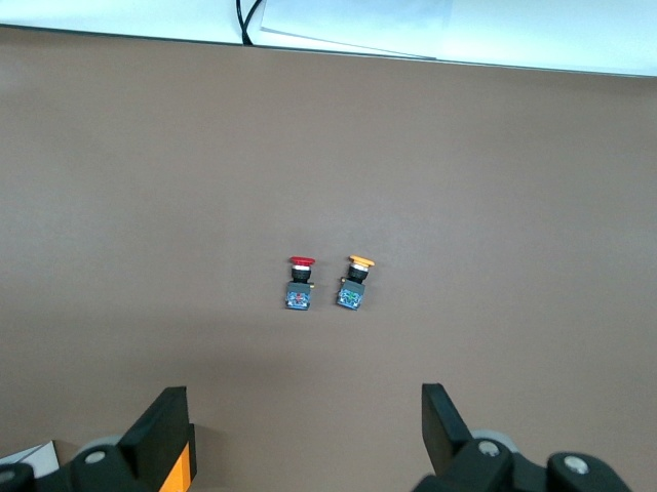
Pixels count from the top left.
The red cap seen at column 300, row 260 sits 0.431 m from the gripper's fingertips.
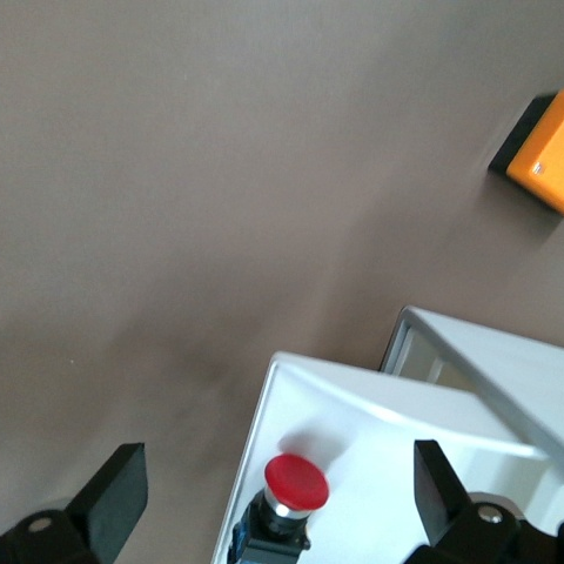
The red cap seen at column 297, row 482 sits 0.095 m from the gripper's fingertips.
